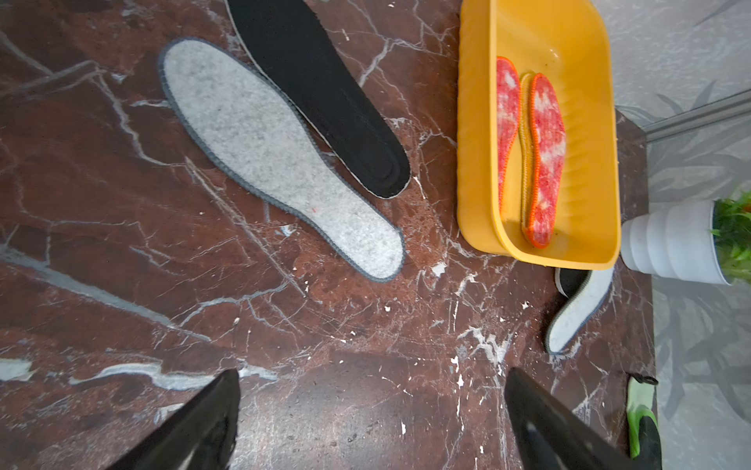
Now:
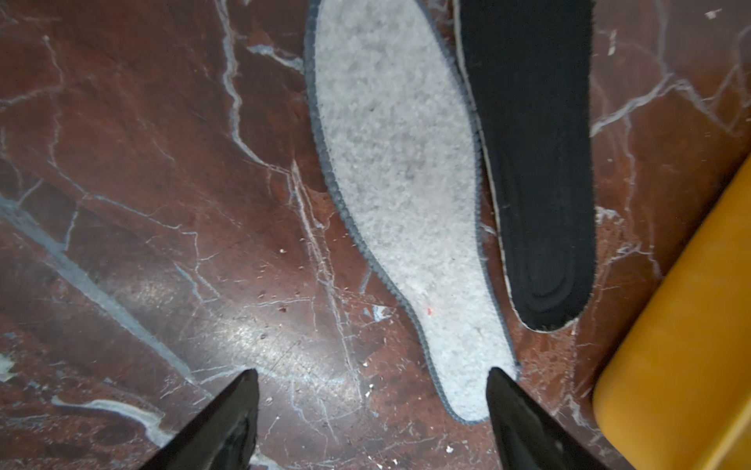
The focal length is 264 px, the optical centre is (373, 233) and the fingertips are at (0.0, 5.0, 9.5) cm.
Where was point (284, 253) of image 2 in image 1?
[203, 214]
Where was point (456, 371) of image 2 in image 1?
[356, 246]
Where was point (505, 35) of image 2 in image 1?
[278, 49]
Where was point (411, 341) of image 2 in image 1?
[319, 241]
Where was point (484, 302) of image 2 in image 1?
[349, 195]
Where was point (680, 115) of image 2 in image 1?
[407, 56]
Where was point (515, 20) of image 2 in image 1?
[280, 41]
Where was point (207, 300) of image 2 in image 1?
[162, 264]
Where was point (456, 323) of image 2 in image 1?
[338, 214]
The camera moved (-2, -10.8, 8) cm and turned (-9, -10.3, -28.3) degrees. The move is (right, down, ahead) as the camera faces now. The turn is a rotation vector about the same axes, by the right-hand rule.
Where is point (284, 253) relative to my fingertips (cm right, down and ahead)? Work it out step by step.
In image 1: (203, 214)
Lens distortion: small
Corrected for the turn = (203, 214) rotated by (9, 10.3, 28.3) degrees = (293, 112)
Shift in y = 112 - 253 = -141 px
Pixels from centre = 112 - 233 = -121 px
Depth = (focal length * move down - pixels from centre * move ahead) / shift = (264 * (-10.8) - (-121) * 8) / (-141) = (-2851.2 - (-968)) / (-141) = -1883.2 / (-141) = 13.4 cm
Right of the camera = (x - centre x) * depth / focal length = (284 - 373) * 13.4 / 264 = -4.5 cm
Down from the camera = (y - centre y) * depth / focal length = (253 - 233) * 13.4 / 264 = 1.0 cm
From the fingertips = (right, down, depth) - fingertips = (-4.5, 1.0, 13.4) - (0.0, 5.0, 9.5) = (-4.5, -4.0, 3.9) cm
If I closed now, would that point be between the fingertips? no
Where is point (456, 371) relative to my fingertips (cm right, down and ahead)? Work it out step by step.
In image 1: (356, 246)
Lens distortion: small
Corrected for the turn = (356, 246) rotated by (9, 10.3, 28.3) degrees = (408, 208)
Shift in y = 208 - 371 = -163 px
Pixels from centre = 208 - 233 = -25 px
Depth = (focal length * move down - pixels from centre * move ahead) / shift = (264 * (-10.8) - (-25) * 8) / (-163) = (-2851.2 - (-200)) / (-163) = -2651.2 / (-163) = 16.3 cm
Right of the camera: about 5.1 cm
Down from the camera: about 8.0 cm
From the fingertips = (right, down, depth) - fingertips = (5.1, 8.0, 16.3) - (0.0, 5.0, 9.5) = (5.1, 3.0, 6.8) cm
If I closed now, would that point be between the fingertips? no
